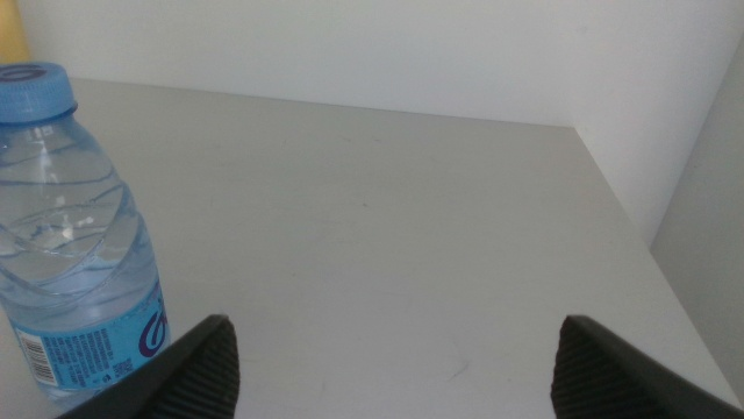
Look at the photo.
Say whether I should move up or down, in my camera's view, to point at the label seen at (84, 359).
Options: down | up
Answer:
down
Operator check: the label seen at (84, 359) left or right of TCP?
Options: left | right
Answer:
left
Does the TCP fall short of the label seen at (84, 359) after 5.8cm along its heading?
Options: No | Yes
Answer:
Yes
